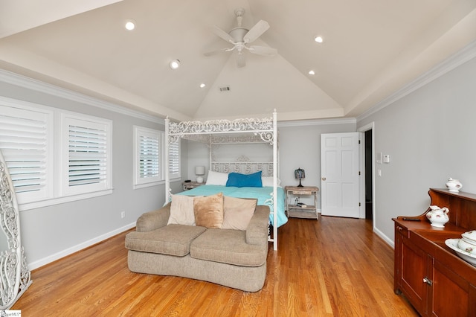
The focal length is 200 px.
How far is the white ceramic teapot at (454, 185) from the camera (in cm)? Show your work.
Opposite edges: (445, 184), (462, 184)
True span ≈ 15.3 cm
Span in the image = 462 − 445 = 17 px
Distance = focal length × true span / span in the image = 200 × 15.3 / 17 = 180.0 cm
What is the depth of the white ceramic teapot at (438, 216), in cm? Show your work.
Opposite edges: (426, 216), (449, 216)
True span ≈ 21.1 cm
Span in the image = 449 − 426 = 23 px
Distance = focal length × true span / span in the image = 200 × 21.1 / 23 = 183.5 cm
